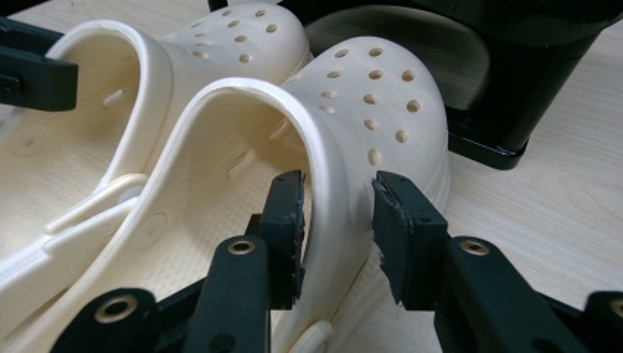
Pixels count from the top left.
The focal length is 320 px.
1. Give me the depth of the spot at column 38, row 174.
Roughly 16.3 centimeters
2. Give me the depth of the spot at column 467, row 121.
Roughly 21.8 centimeters
3. Give me the depth of the spot at column 441, row 127.
Roughly 16.5 centimeters
4. Give me the depth of the spot at column 491, row 196.
Roughly 19.6 centimeters
5. Give me the depth of the spot at column 539, row 153.
Roughly 21.6 centimeters
6. Give me the depth of the spot at column 591, row 215.
Roughly 18.5 centimeters
7. Can you tell how far the spot at column 428, row 140 is from the camera?
Roughly 15.6 centimeters
